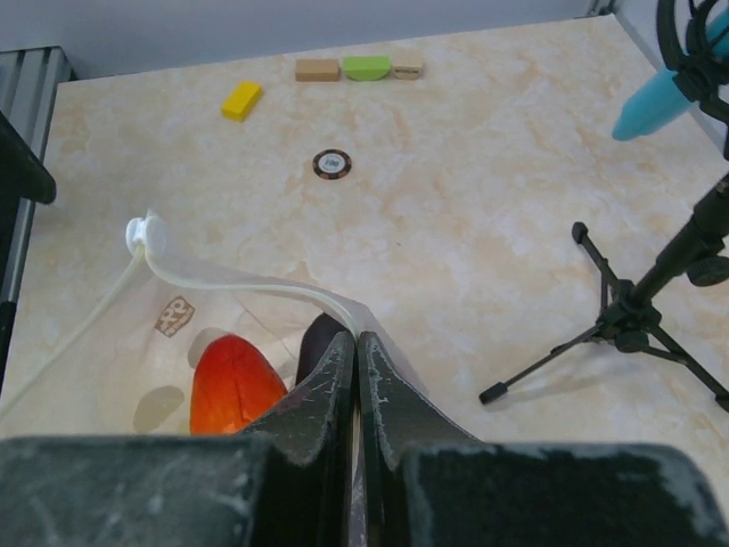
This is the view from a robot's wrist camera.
[request] Quick one: depth of the spot at pixel (286, 122), in metres? Roughly is fine.
[reply] Approximately 0.54 meters.
[request] How far does the spot at pixel (451, 262) sit from the spot at pixel (286, 122), in metres? Roughly is fine.
[reply] Approximately 0.24 meters.
[request] what depth is the spot at pixel (243, 24) at
Use metres. Roughly is fine.
[reply] Approximately 0.62 meters.
[request] Report the depth value at the spot at pixel (526, 315). Use metres. Roughly is fine.
[reply] Approximately 0.42 meters.
